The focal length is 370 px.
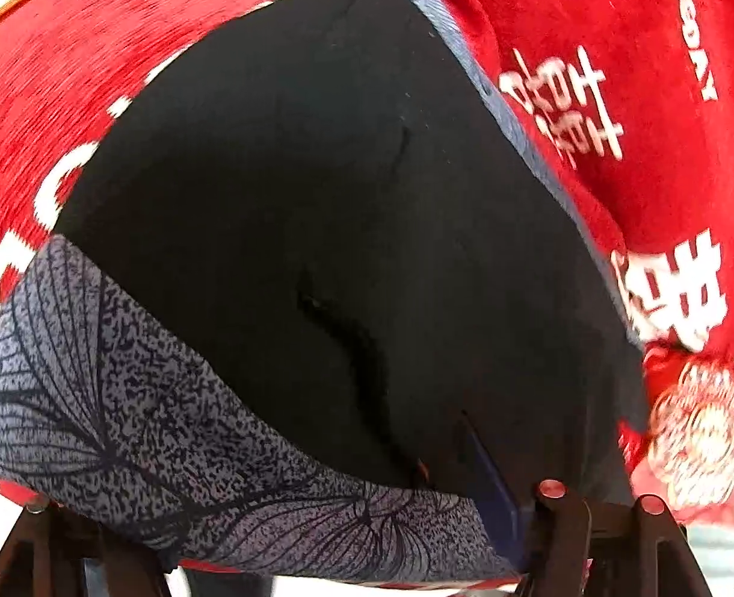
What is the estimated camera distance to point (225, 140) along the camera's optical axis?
10.6 cm

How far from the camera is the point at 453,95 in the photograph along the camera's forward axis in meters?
0.197

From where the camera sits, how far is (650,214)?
0.396 m

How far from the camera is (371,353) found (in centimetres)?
13.8

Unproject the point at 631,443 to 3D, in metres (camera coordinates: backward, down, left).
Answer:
(-0.504, 0.248, -0.477)

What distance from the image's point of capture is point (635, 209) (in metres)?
0.402

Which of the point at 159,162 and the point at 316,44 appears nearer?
the point at 159,162

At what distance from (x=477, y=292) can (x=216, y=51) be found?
0.164 meters

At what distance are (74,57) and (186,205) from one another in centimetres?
7.0

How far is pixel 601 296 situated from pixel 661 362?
0.455m

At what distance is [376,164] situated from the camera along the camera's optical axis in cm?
14.4

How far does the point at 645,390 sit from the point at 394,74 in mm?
730

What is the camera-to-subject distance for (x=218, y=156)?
0.342 feet

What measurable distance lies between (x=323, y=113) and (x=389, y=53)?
63 millimetres

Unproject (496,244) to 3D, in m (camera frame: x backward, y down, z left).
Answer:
(-0.208, -0.032, -0.076)

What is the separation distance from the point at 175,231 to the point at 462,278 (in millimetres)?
134

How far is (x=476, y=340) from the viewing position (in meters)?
0.188

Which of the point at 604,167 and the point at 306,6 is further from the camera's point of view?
the point at 604,167

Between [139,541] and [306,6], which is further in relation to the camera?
[306,6]

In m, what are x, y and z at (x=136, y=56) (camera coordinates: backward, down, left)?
(-0.086, -0.082, 0.075)

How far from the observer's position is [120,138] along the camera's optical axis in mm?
84

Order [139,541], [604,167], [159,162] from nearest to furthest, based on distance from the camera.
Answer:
[139,541]
[159,162]
[604,167]

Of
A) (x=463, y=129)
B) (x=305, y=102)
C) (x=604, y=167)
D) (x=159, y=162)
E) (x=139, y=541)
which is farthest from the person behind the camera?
(x=604, y=167)
